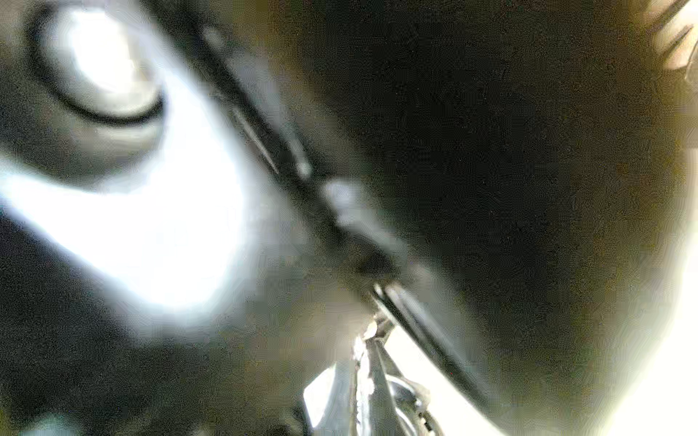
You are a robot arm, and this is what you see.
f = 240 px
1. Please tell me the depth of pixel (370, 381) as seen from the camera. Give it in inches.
about 3.1 inches
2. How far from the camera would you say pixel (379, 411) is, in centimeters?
about 6.6 centimeters
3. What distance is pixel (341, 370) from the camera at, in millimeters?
about 85 millimeters
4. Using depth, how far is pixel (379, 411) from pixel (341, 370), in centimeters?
about 2.2 centimeters
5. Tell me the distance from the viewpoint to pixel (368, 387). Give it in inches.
about 3.0 inches
